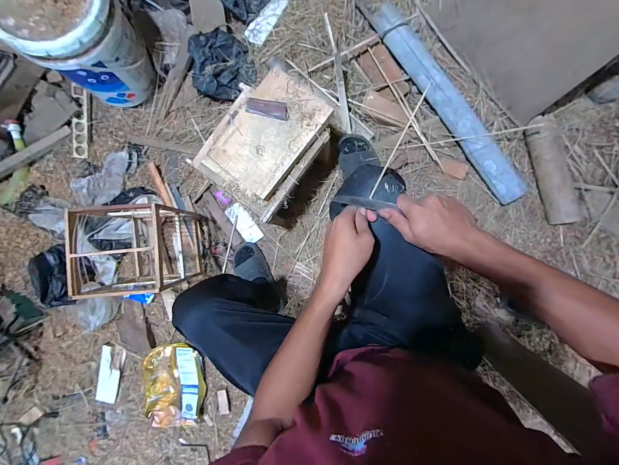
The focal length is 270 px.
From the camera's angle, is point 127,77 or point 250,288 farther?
point 127,77

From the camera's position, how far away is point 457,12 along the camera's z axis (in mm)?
796

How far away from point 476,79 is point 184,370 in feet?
4.627

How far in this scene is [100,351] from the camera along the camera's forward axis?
982 millimetres

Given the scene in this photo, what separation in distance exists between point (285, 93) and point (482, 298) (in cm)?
85.4

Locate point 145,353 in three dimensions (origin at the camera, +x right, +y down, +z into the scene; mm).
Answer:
(-608, 448, 985)

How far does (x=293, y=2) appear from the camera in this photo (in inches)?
36.01

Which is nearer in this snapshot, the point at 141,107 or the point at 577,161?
the point at 577,161

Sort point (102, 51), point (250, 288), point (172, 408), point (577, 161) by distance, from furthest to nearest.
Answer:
point (172, 408) > point (577, 161) > point (102, 51) > point (250, 288)

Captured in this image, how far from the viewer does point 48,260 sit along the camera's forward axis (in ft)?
3.023

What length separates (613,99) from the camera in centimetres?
83.4

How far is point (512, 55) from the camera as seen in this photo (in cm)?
78.3

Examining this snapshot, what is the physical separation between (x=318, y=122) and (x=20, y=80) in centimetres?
112.4

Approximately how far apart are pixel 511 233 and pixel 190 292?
0.967 meters

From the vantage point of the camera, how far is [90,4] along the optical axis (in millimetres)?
679

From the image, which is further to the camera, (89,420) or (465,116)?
(89,420)

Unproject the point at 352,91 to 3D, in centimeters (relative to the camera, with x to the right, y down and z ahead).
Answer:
(15.3, -50.0, 94.0)

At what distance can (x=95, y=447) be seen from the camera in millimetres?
1005

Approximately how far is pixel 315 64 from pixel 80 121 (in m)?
0.911

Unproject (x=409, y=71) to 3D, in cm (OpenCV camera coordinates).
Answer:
(32.4, -52.3, 86.2)

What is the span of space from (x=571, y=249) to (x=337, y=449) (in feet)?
3.349

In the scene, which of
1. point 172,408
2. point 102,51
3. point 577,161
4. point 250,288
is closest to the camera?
point 250,288

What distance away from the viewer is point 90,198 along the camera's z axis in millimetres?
967
